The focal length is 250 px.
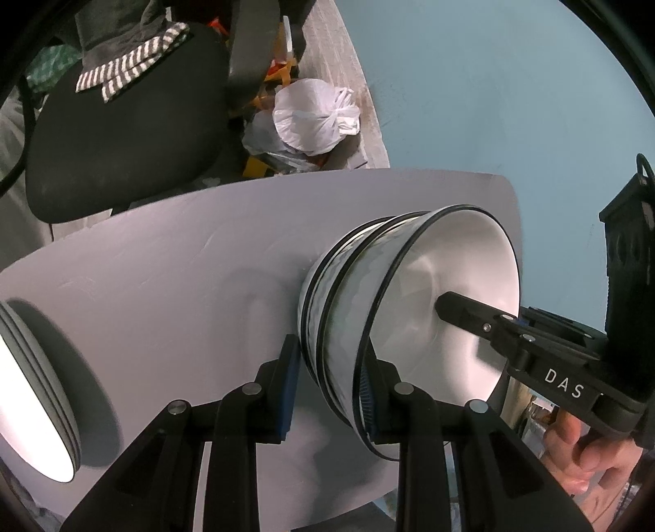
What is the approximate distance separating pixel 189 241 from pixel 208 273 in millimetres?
24

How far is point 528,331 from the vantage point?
8.5 cm

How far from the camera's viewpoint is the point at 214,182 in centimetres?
69.1

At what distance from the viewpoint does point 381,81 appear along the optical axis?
40.9cm

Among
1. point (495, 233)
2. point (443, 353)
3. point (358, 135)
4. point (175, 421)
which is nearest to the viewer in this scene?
point (175, 421)

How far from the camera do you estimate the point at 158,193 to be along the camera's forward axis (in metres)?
0.33

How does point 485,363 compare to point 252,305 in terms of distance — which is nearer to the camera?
point 485,363

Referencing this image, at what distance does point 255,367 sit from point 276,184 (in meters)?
0.12

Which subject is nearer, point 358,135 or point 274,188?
point 274,188

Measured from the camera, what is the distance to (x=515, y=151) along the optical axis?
0.754 ft

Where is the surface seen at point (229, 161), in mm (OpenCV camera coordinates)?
(-295, -348, 670)

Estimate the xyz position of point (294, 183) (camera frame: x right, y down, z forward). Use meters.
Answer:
(-0.021, -0.061, 0.156)

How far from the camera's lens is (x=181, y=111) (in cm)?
29.0

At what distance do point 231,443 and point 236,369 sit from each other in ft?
0.37

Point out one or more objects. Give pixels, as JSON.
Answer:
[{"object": "plates", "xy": [37, 409]}]

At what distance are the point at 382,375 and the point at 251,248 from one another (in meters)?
0.11

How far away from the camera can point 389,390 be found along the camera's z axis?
78mm

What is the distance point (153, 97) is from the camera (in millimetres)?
265
